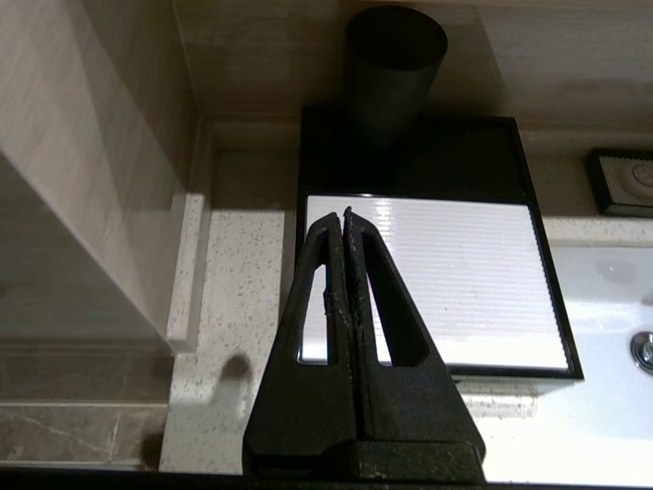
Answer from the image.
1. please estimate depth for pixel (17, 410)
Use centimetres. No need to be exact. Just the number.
56
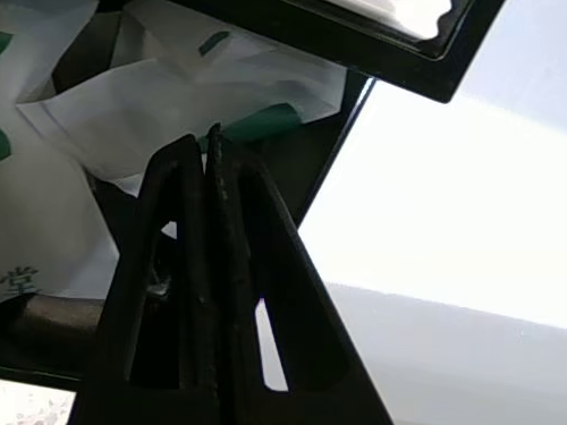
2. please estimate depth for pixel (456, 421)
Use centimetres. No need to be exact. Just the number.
36
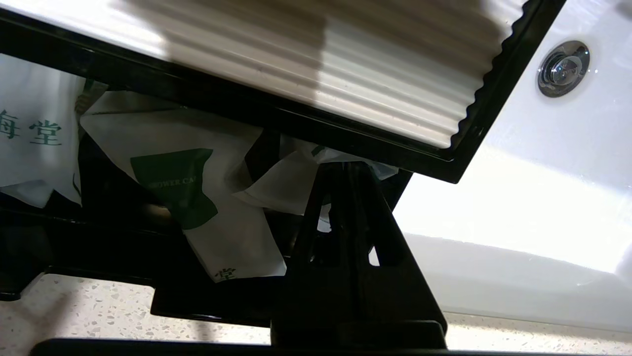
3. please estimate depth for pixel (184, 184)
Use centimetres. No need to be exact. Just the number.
13
